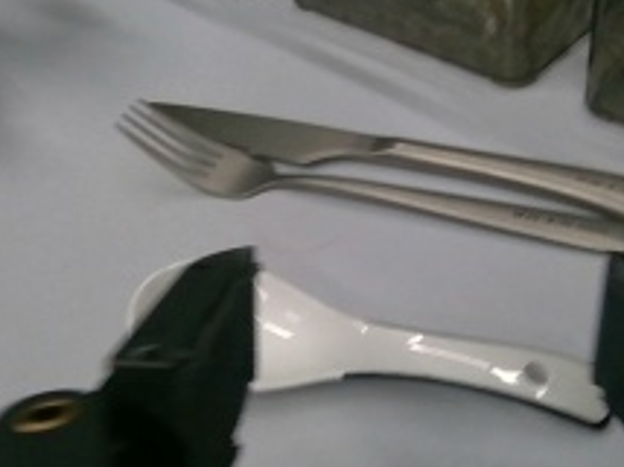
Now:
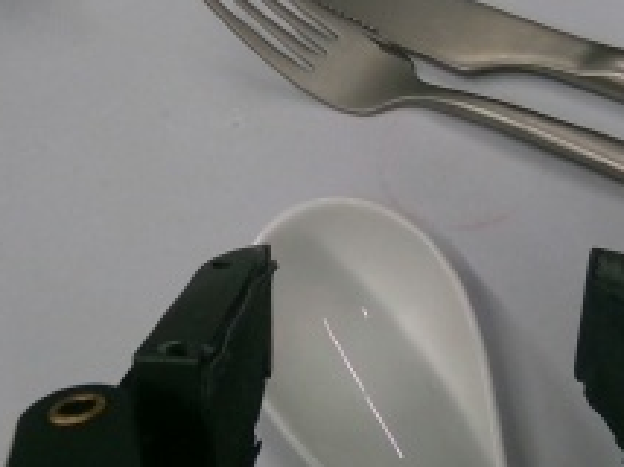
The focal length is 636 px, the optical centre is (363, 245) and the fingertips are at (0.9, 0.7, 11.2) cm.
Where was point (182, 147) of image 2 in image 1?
[121, 234]
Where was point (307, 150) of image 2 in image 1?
[207, 223]
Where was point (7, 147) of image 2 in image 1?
out of view
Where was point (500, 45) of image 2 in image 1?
[323, 146]
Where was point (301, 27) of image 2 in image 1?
[198, 152]
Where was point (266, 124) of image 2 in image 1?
[178, 213]
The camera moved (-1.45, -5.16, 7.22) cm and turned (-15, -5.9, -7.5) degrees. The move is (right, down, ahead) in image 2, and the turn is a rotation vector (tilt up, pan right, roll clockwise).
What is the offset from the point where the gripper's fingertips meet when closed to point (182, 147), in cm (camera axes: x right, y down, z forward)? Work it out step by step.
Match in image 1: (121, 234)
Lens distortion: small
Without the rotation = (121, 234) rotated by (15, 5.9, 7.5) degrees = (199, 38)
Parallax in y = 38 − 147 = -109 px
Pixels from centre = 38 − 245 = -207 px
Depth = (focal length × move down − pixels from centre × move ahead) / parallax = (636 × (-5.16) − (-207) × 7.22) / (-109) = (-3281.76 − (-1494.54)) / (-109) = -1787.22 / (-109) = 16.4 cm
Right of the camera = (x − centre x) × depth / focal length = (182 − 363) × 16.4 / 636 = -4.7 cm
Down from the camera = (y − centre y) × depth / focal length = (147 − 245) × 16.4 / 636 = -2.5 cm
From the fingertips = (right, down, depth) − fingertips = (-4.7, -2.5, 16.4) − (0.9, 0.7, 11.2) = (-5.6, -3.2, 5.2) cm
Would closing now pinch that exact spot? no
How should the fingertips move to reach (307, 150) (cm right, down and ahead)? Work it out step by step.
Match in image 1: (207, 223)
Lens distortion: small
Without the rotation = (207, 223) rotated by (15, 5.9, 7.5) degrees = (285, 36)
Parallax in y = 36 − 150 = -114 px
Pixels from centre = 36 − 245 = -209 px
Depth = (focal length × move down − pixels from centre × move ahead) / parallax = (636 × (-5.16) − (-209) × 7.22) / (-114) = (-3281.76 − (-1508.98)) / (-114) = -1772.78 / (-114) = 15.6 cm
Right of the camera = (x − centre x) × depth / focal length = (307 − 363) × 15.6 / 636 = -1.4 cm
Down from the camera = (y − centre y) × depth / focal length = (150 − 245) × 15.6 / 636 = -2.3 cm
From the fingertips = (right, down, depth) − fingertips = (-1.4, -2.3, 15.6) − (0.9, 0.7, 11.2) = (-2.3, -3.0, 4.4) cm
Would closing now pinch that exact spot? no
